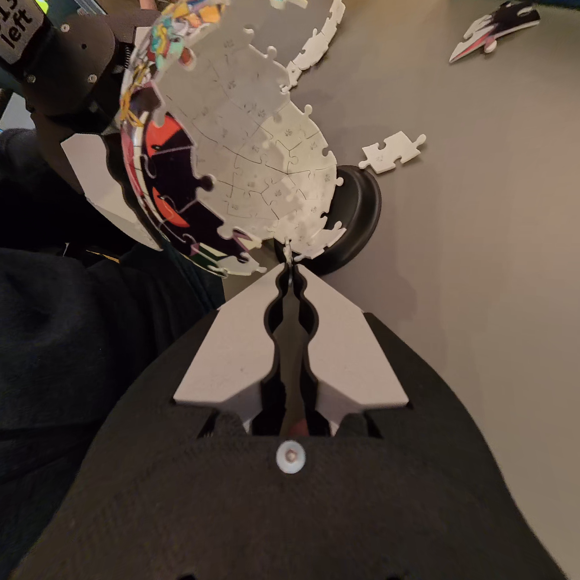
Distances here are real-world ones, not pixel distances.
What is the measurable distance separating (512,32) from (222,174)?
0.185m

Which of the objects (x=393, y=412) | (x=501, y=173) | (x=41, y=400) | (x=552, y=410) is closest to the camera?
(x=393, y=412)

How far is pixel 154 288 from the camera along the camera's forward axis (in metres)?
0.289

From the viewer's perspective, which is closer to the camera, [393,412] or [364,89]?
[393,412]

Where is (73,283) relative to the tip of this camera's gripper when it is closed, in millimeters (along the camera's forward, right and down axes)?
(71, -200, 9)

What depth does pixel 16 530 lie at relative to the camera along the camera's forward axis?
135 millimetres

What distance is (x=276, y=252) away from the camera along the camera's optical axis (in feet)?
0.615

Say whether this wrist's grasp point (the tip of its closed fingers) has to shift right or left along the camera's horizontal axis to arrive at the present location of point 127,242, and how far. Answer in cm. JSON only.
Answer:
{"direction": "left", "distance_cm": 27.7}

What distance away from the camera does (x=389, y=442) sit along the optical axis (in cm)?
5.6

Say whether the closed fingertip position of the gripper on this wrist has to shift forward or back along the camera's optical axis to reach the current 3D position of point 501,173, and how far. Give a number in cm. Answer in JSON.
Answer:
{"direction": "back", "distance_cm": 3.0}

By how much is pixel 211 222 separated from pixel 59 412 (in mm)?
182

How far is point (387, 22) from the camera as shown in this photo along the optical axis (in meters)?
0.206

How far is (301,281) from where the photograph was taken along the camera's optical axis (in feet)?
0.389

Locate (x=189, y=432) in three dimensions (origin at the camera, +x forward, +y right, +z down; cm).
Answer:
(5.7, -2.3, 3.3)

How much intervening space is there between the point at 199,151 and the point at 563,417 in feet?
0.532

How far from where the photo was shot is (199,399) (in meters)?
0.064

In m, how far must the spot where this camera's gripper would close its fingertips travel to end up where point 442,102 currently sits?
0.141

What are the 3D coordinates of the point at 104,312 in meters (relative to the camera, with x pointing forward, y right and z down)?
(0.227, -0.173, 0.021)

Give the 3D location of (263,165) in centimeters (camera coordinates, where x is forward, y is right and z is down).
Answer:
(14.5, -1.6, -7.4)

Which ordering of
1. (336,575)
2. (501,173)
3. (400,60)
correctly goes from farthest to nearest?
(400,60)
(501,173)
(336,575)

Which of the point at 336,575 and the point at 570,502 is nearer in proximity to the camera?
the point at 336,575

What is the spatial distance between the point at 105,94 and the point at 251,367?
0.209 m

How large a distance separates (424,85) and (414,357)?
0.190m

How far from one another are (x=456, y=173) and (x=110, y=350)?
11.14 inches

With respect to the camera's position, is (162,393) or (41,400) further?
(41,400)

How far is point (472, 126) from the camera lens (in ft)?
0.451

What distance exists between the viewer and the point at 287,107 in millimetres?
143
